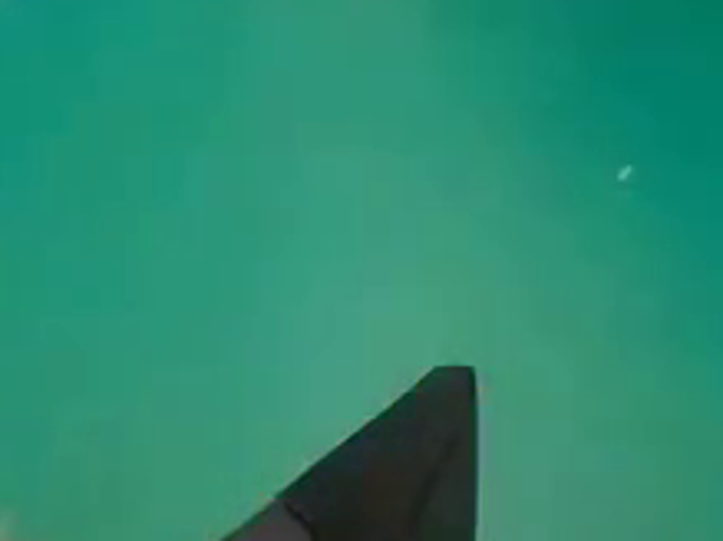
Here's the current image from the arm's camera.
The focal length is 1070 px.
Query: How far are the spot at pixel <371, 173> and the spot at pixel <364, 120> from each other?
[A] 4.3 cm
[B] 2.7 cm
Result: B
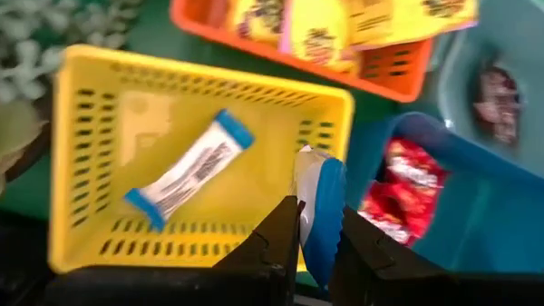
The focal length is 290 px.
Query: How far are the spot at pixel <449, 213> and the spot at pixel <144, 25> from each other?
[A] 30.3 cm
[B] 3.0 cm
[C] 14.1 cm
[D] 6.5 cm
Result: A
